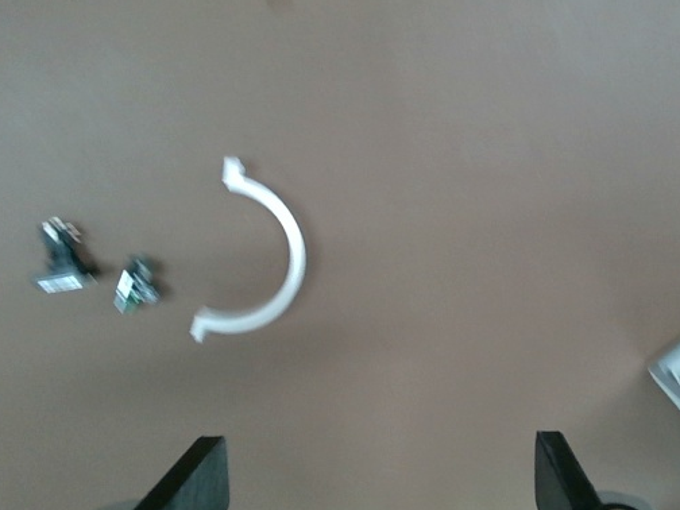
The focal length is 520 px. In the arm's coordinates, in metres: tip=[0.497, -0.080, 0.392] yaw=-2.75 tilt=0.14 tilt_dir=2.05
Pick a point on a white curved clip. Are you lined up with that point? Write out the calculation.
White curved clip: pixel (211, 320)
Spot straight below the gripper: (402, 220)
Gap right in the image ≈ -0.208 m
Gap up in the image ≈ -0.102 m
Image right, in the arm's axes = (cos(yaw), sin(yaw)) = (cos(-2.75), sin(-2.75)) = (-0.924, -0.382)
Image up, in the arm's axes = (-sin(yaw), cos(yaw)) = (0.382, -0.924)
Move = gap right * image right + gap up * image up = -0.208 * (-0.924, -0.382) + (-0.102) * (0.382, -0.924) = (0.153, 0.174) m
Goal = tip + move = (0.497, -0.080) + (0.153, 0.174) = (0.650, 0.094) m
Length of the move = sqrt(0.153^2 + 0.174^2) = 0.232 m
Lined up (within 0.02 m)? 0.232 >= 0.02, so no
